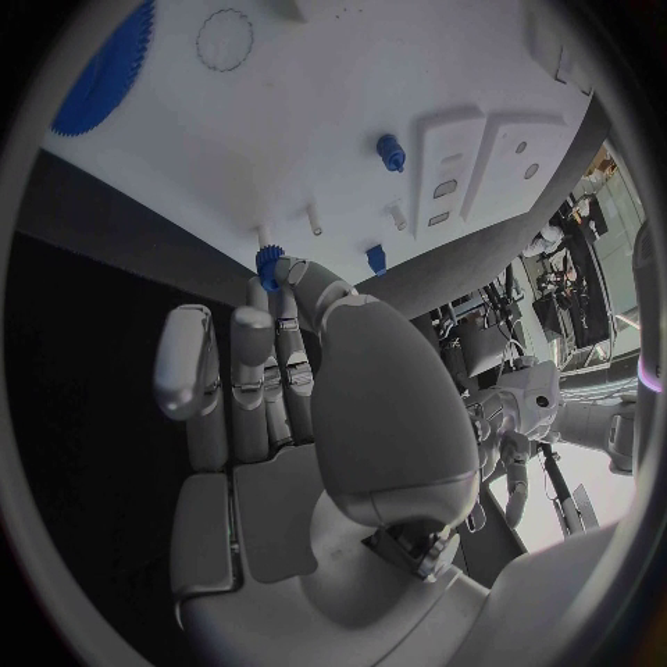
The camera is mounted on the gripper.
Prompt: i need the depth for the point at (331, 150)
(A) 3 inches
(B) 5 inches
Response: (A)

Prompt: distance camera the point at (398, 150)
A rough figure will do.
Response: 3 inches

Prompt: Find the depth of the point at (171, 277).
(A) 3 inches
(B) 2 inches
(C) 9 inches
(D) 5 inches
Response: (D)

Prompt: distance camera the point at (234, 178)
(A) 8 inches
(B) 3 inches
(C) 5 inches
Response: (B)

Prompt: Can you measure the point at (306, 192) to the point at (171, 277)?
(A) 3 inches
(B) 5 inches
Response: (B)

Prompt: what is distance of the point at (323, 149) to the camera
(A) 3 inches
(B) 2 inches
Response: (A)

